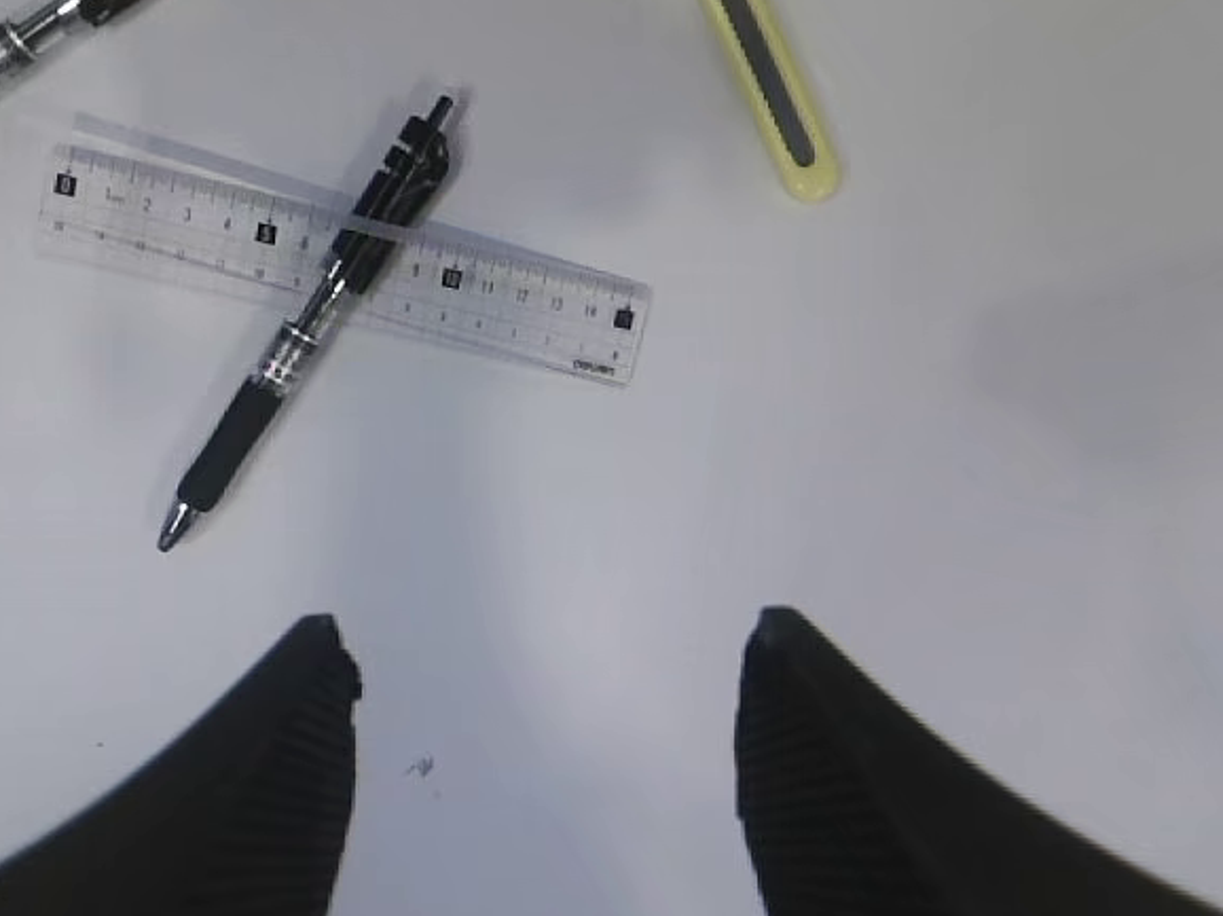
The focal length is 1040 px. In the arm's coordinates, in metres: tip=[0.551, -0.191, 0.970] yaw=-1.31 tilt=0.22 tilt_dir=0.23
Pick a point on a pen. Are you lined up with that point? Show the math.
Pen: at (415, 166)
Where the gripper would land: (523, 383)
Offset right in the picture ≈ -0.028 m
Offset up in the picture ≈ 0.060 m
Picture right, in the arm's axes = (cos(yaw), sin(yaw)) = (cos(-1.31), sin(-1.31)) = (0.258, -0.966)
Picture up, in the arm's axes = (-sin(yaw), cos(yaw)) = (0.966, 0.258)
Move = offset right × picture right + offset up × picture up = -0.028 × (0.258, -0.966) + 0.060 × (0.966, 0.258) = (0.051, 0.043) m
Goal = tip + move = (0.551, -0.191) + (0.051, 0.043) = (0.602, -0.148) m
Length of the move = √(0.051² + 0.043²) = 0.067 m
Lined up (within 0.02 m)? 0.067 ≥ 0.02, so no
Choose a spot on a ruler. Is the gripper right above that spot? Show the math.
Ruler: at (138, 214)
Where the gripper would land: (523, 383)
Offset right in the picture ≈ -0.099 m
Offset up in the picture ≈ 0.047 m
Picture right, in the arm's axes = (cos(yaw), sin(yaw)) = (cos(-1.31), sin(-1.31)) = (0.258, -0.966)
Picture up, in the arm's axes = (-sin(yaw), cos(yaw)) = (0.966, 0.258)
Move = offset right × picture right + offset up × picture up = -0.099 × (0.258, -0.966) + 0.047 × (0.966, 0.258) = (0.020, 0.108) m
Goal = tip + move = (0.551, -0.191) + (0.020, 0.108) = (0.571, -0.083) m
Length of the move = √(0.020² + 0.108²) = 0.110 m
Lined up (within 0.02 m)? 0.110 ≥ 0.02, so no
